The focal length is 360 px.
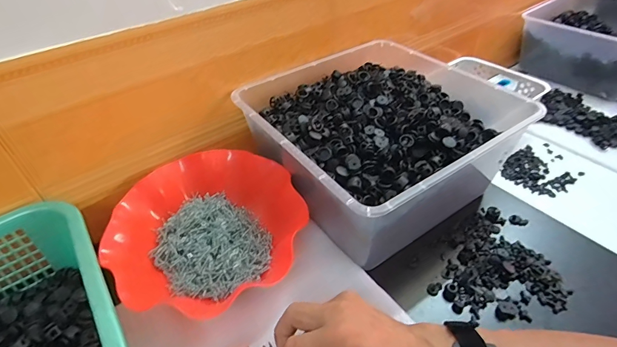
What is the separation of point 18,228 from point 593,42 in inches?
45.12

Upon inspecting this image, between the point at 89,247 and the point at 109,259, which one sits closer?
the point at 89,247

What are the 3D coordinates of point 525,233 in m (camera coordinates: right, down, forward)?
(0.291, 0.081, 0.488)

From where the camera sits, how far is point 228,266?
41.8 cm

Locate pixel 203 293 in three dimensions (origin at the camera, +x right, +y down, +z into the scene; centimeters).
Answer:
(-11.9, 13.5, 40.9)

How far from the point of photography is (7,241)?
0.416 m

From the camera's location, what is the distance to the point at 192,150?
530 millimetres

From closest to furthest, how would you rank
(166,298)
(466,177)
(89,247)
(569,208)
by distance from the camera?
(89,247)
(166,298)
(466,177)
(569,208)

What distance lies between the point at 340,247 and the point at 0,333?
37.4 centimetres

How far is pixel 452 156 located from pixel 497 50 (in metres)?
0.806

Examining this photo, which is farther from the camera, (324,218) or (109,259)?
(324,218)

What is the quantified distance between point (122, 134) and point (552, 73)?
1.099 meters

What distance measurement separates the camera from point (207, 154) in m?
0.504

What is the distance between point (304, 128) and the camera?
451mm

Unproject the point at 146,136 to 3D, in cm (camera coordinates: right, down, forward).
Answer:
(-21.9, -4.9, 48.9)

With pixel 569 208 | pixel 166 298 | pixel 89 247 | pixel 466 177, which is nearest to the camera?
pixel 89 247

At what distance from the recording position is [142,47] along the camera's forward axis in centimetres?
42.3

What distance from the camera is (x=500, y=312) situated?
39.6cm

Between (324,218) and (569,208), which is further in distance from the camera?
(569,208)

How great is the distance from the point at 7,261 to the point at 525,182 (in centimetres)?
82.4

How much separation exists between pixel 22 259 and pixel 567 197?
85.7 cm

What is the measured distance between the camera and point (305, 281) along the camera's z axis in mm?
434

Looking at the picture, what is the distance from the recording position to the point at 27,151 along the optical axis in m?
0.407
